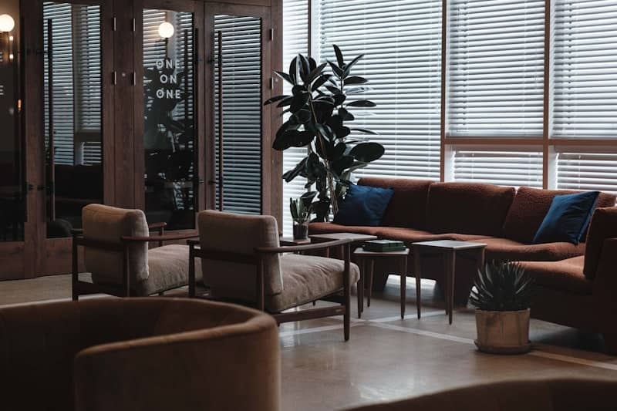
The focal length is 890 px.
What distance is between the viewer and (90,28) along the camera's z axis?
344 inches

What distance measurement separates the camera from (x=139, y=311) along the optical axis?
3.02 meters

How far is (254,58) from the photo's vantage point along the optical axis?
977 cm

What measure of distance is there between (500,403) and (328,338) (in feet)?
13.6

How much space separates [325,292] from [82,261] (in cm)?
373

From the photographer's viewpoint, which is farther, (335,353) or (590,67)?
(590,67)

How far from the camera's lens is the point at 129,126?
9.05 m

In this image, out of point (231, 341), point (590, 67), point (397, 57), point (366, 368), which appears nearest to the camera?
point (231, 341)

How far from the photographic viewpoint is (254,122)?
32.1 ft

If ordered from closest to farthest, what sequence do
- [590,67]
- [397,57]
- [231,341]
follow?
[231,341] → [590,67] → [397,57]

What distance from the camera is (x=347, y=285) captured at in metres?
5.89

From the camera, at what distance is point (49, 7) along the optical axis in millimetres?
8500

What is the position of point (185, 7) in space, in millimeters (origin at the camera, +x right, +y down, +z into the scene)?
(-1284, -2068, 9289)

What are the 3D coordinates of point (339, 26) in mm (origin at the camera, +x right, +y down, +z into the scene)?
(343, -1963, 9766)

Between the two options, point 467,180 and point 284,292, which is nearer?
point 284,292

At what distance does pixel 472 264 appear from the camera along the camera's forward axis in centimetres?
711

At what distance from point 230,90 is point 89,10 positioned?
173 centimetres

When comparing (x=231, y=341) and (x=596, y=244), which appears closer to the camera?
(x=231, y=341)

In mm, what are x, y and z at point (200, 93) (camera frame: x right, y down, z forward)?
(-1142, -1188, 9453)

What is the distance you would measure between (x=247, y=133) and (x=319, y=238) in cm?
316

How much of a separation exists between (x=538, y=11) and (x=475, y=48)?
0.74m

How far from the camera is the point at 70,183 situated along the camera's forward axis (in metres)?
8.62

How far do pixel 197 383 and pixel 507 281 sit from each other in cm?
335
